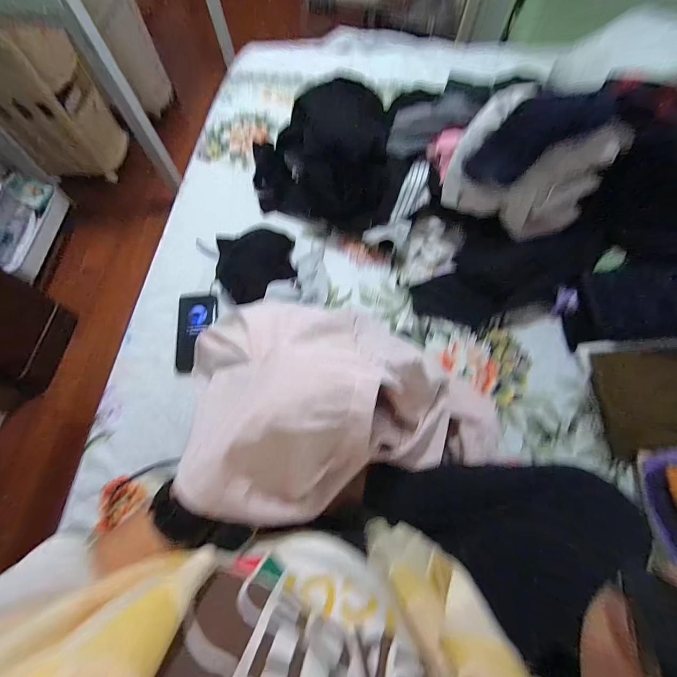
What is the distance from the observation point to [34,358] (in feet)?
3.524

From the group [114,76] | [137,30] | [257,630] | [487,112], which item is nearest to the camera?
[257,630]

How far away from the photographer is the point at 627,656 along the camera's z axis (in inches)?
6.12

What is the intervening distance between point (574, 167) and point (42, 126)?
5.656ft

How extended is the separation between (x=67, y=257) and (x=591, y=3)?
1.992 meters

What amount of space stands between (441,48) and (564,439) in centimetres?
122.6

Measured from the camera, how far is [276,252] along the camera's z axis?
68.9 cm

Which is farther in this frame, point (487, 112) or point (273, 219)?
point (273, 219)

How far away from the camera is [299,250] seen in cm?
69.7

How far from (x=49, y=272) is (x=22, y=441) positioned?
25.68 inches

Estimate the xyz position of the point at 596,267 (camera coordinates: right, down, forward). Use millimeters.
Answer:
(530, -147, 641)

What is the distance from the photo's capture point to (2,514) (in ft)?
3.465

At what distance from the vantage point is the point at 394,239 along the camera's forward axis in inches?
25.67

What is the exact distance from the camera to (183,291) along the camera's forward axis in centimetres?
64.1

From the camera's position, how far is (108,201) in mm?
1401

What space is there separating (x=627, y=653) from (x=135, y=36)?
206.1 centimetres

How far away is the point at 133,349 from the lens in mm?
601

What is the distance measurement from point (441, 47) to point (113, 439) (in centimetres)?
142.7

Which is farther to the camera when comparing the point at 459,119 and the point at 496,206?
the point at 459,119

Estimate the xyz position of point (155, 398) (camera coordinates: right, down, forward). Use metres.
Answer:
(-0.338, 0.111, 0.574)

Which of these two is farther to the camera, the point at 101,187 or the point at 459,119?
the point at 101,187

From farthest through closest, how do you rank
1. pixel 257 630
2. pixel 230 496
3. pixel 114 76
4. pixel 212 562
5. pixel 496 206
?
1. pixel 114 76
2. pixel 496 206
3. pixel 230 496
4. pixel 212 562
5. pixel 257 630

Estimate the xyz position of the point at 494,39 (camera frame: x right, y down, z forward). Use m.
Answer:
(0.543, -1.045, 1.088)
